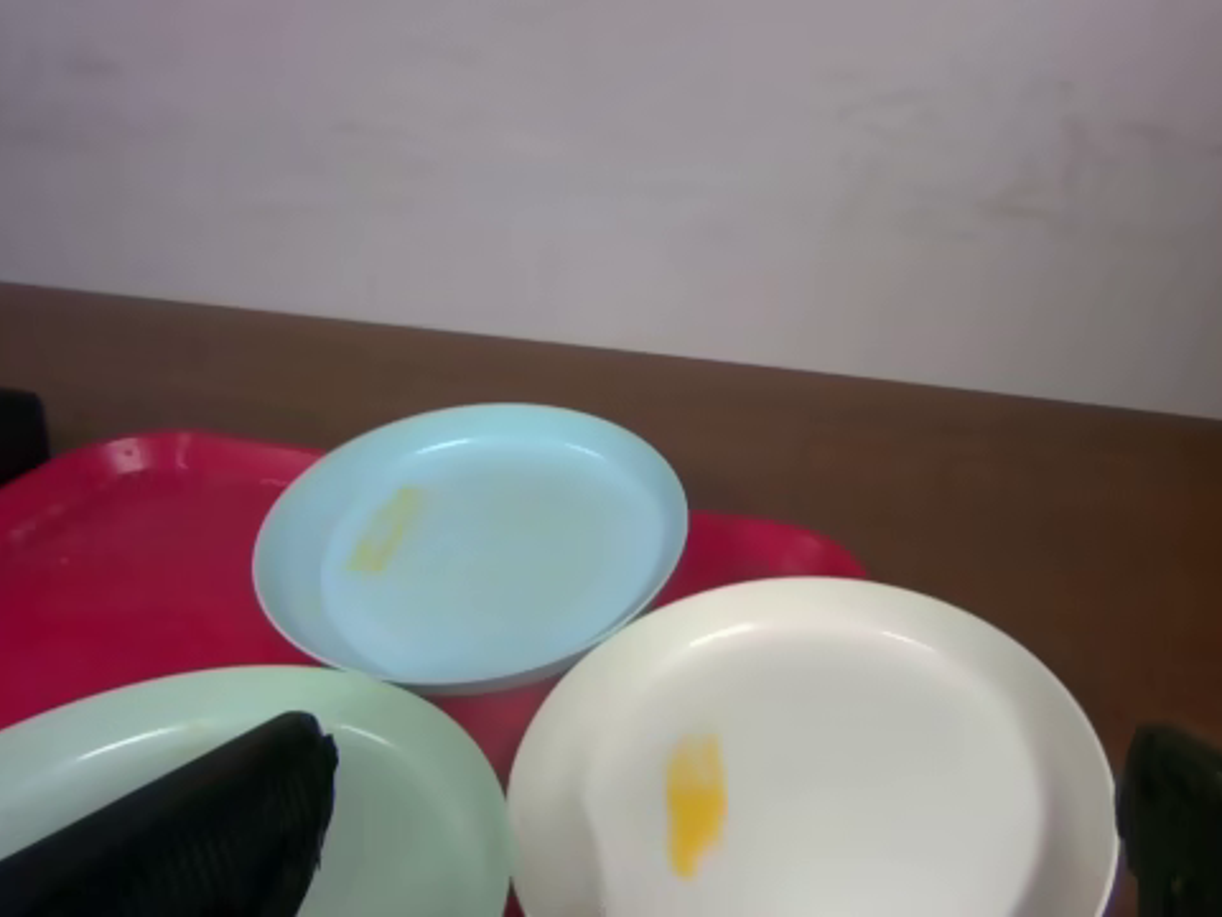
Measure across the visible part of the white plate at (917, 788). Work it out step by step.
True size: about 18.4 cm
Edges: (523, 747), (1098, 747)
Size in pixels = 1098 - 523 = 575 px
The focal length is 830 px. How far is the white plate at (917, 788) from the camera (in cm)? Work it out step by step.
Depth = focal length * true size / size in pixels = 830 * 18.4 / 575 = 26.6 cm
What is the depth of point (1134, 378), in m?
0.60
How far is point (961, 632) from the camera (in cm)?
30.9
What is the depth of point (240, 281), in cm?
64.8
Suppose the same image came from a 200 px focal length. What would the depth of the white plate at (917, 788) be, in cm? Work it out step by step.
Depth = focal length * true size / size in pixels = 200 * 18.4 / 575 = 6.4 cm
